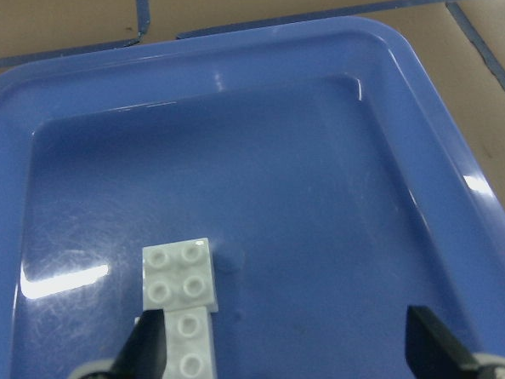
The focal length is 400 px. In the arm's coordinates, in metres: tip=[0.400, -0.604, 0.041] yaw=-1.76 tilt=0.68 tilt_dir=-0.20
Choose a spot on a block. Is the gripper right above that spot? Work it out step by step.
Block: pixel (178, 268)
Spot straight below the gripper: (279, 335)
Gap right in the picture ≈ -0.048 m
Gap up in the picture ≈ 0.027 m
Picture right, in the arm's axes = (cos(yaw), sin(yaw)) = (cos(-1.76), sin(-1.76)) = (-0.188, -0.982)
Picture up, in the arm's axes = (-sin(yaw), cos(yaw)) = (0.982, -0.188)
Move = gap right × picture right + gap up × picture up = -0.048 × (-0.188, -0.982) + 0.027 × (0.982, -0.188) = (0.036, 0.042) m
New position = tip + move = (0.400, -0.604) + (0.036, 0.042) = (0.436, -0.562) m
Distance to move = √(0.036² + 0.042²) = 0.055 m
Lined up (within 0.02 m)? 0.055 ≥ 0.02, so no
